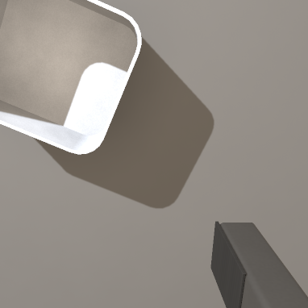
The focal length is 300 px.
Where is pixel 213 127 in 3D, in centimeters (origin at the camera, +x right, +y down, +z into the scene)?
(4.2, -1.9, 22.0)

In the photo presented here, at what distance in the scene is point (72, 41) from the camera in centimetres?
19.4

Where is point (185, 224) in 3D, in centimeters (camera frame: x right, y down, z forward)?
(2.5, 5.6, 24.2)

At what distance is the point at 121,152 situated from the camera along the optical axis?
221 mm

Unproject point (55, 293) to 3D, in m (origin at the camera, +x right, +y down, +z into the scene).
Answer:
(-0.087, 0.122, 0.255)

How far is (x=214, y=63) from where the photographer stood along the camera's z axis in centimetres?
20.7

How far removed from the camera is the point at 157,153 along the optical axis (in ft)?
0.73

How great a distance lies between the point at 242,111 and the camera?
218 mm

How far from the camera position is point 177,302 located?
26.4 centimetres

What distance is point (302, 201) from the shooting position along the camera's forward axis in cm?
24.1

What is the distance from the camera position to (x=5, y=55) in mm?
193

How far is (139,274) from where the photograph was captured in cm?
25.4
